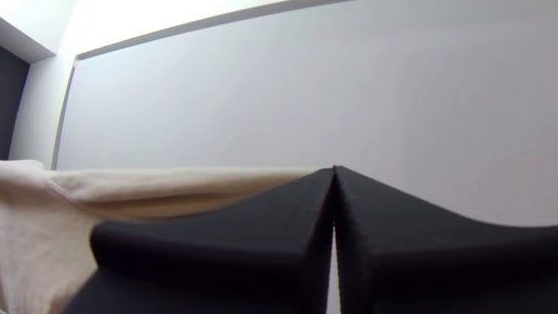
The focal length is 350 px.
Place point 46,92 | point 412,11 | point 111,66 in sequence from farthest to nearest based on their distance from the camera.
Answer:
point 46,92 > point 111,66 > point 412,11

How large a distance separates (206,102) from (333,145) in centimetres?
37.5

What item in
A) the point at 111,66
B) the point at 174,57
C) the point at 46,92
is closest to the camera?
the point at 174,57

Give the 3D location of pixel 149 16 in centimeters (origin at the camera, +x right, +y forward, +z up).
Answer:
(-47.2, 109.9, 46.1)

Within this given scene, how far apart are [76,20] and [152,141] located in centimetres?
84.6

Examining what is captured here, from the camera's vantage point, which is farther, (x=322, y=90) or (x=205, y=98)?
(x=205, y=98)

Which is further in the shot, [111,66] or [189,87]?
[111,66]

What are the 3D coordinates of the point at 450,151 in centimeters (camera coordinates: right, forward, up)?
(35.3, 66.8, 0.1)

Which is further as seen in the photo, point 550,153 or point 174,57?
point 174,57

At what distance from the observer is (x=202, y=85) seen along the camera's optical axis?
3.115 ft

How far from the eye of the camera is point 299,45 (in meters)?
0.849

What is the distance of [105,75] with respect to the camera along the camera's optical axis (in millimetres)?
1147

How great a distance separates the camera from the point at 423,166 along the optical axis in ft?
2.256

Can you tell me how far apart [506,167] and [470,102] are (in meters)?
0.164

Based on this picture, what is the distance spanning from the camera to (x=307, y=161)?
792mm

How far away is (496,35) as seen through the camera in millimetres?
655

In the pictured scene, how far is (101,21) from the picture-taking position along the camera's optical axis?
1.226m

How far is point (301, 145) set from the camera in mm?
802

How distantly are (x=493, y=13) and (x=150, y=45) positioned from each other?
1.030 m

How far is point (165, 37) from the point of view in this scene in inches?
41.35

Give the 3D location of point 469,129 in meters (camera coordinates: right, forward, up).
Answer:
(0.397, 0.657, 0.044)

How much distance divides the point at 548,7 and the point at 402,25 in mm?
387

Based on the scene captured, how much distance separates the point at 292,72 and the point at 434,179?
421 mm
